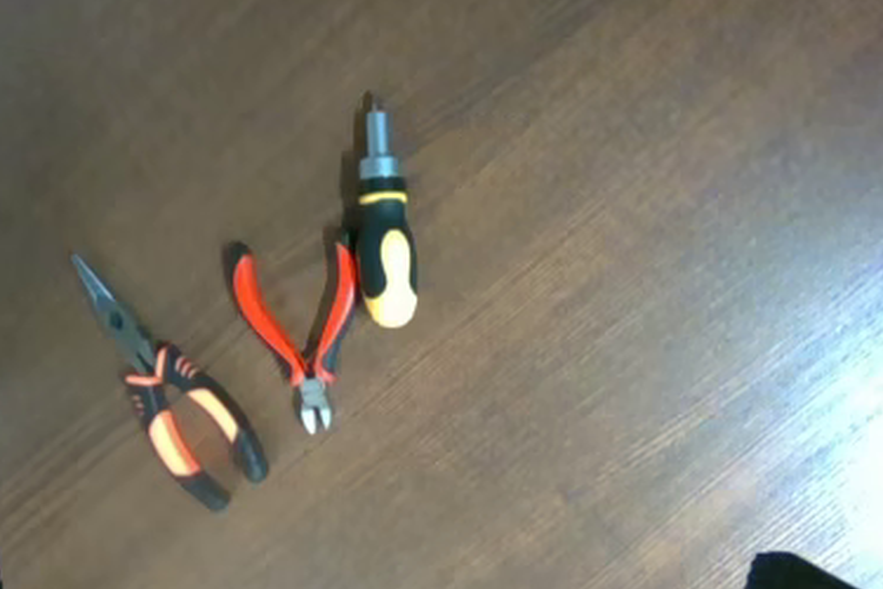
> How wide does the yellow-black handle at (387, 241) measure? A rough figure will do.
1 in
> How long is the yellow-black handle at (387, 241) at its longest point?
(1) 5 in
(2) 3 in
2
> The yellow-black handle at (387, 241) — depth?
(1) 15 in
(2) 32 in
1
